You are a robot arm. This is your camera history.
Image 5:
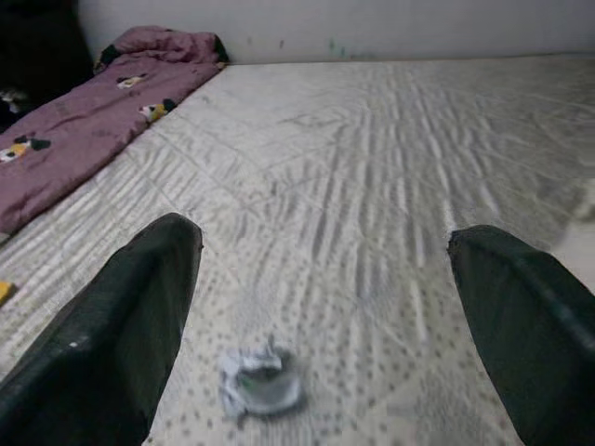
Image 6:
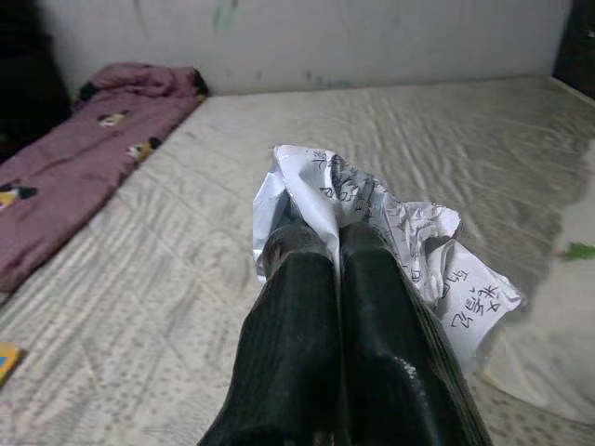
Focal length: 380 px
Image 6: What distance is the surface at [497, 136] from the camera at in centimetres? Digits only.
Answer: 95.0
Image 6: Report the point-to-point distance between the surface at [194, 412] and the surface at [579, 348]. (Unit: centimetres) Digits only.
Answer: 42.4
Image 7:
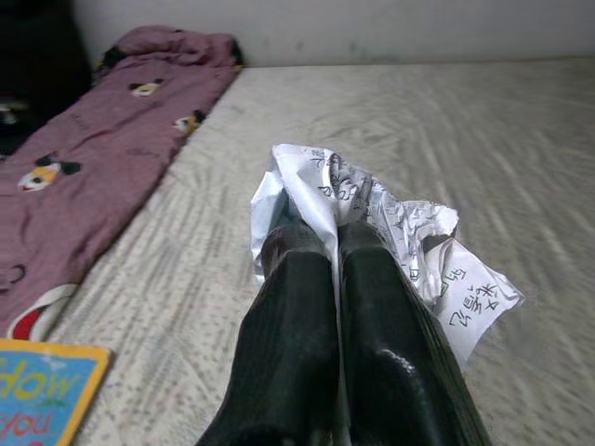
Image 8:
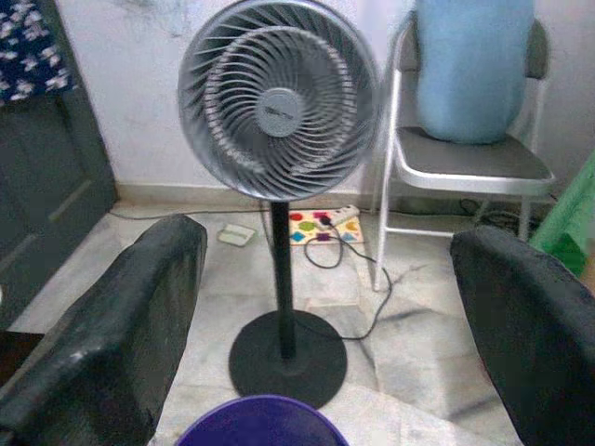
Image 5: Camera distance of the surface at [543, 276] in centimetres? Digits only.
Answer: 7.0
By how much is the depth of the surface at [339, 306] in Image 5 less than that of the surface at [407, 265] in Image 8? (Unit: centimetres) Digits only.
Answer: 72.5
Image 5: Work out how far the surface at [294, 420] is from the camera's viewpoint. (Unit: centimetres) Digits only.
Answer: 36.1
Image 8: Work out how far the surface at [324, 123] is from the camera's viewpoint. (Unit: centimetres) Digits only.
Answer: 48.6
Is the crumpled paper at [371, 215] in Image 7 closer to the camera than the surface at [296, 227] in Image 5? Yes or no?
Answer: Yes
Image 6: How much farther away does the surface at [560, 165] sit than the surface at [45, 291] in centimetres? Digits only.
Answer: 17.7
